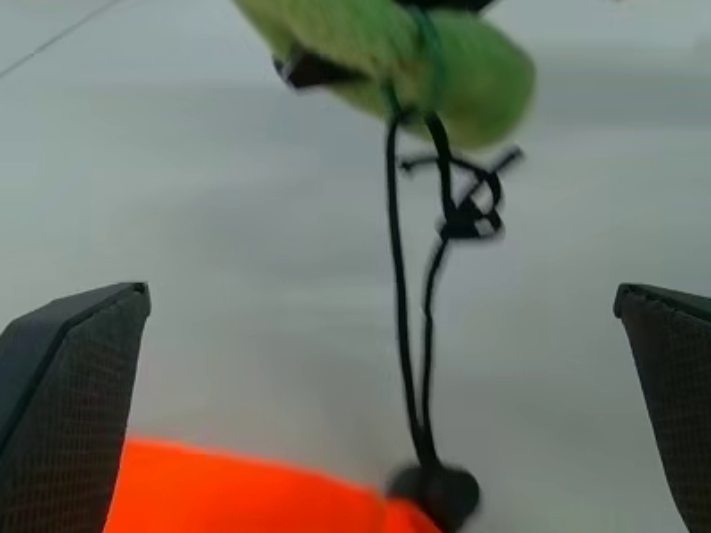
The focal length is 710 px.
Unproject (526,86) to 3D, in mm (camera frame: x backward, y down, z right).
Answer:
(-152, -38, 36)

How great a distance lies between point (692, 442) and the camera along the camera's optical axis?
0.285ft

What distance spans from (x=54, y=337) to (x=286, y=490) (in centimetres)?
9.4

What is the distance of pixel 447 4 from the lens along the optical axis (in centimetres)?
15.8

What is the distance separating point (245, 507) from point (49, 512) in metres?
0.089

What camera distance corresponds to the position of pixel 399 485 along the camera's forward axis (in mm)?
160

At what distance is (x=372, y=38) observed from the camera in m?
0.133

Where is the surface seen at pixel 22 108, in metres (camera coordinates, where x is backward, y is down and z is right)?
(-0.317, -0.073, -0.154)

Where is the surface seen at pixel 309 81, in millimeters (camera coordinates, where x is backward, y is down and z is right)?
(-154, -40, -10)

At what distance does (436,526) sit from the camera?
0.153 m

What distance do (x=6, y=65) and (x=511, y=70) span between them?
11.96 inches

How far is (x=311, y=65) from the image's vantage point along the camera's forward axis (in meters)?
0.150

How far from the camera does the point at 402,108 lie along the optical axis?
144 millimetres

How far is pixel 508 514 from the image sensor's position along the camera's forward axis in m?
0.157

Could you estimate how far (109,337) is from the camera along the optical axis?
8.7cm
